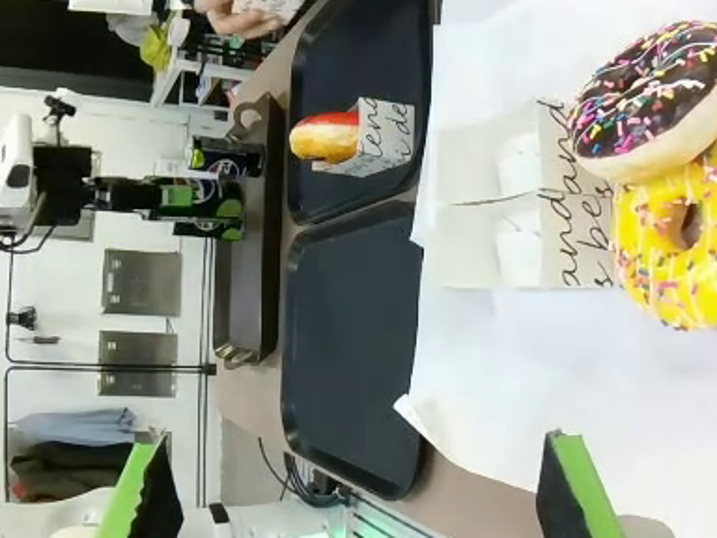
Q1. Compute the depth of the surface at (x=344, y=505) in camera coordinates. [inches] Digits only.
A1. 40.4

Q2. Compute the depth of the surface at (x=14, y=339) in camera coordinates. [inches] Digits only.
A2. 122.9

Q3. Compute the depth of the surface at (x=42, y=208) in camera coordinates. [inches] Digits only.
A3. 25.6

Q4. Compute the depth of the surface at (x=262, y=376) in camera coordinates. [inches] Digits only.
A4. 36.1

Q5. Compute the depth of the surface at (x=363, y=251) in camera coordinates. [inches] Digits only.
A5. 26.2

Q6. Compute the depth of the surface at (x=172, y=396) in camera coordinates. [inches] Digits only.
A6. 132.7

